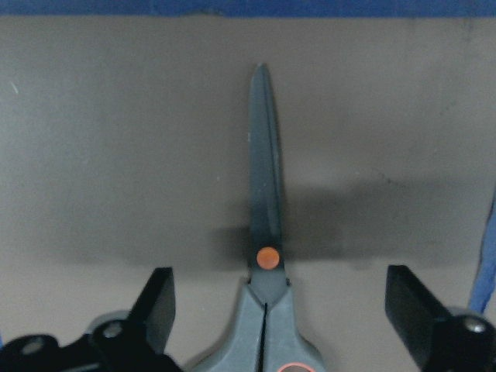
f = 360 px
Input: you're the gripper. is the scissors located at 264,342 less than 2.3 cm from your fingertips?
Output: no
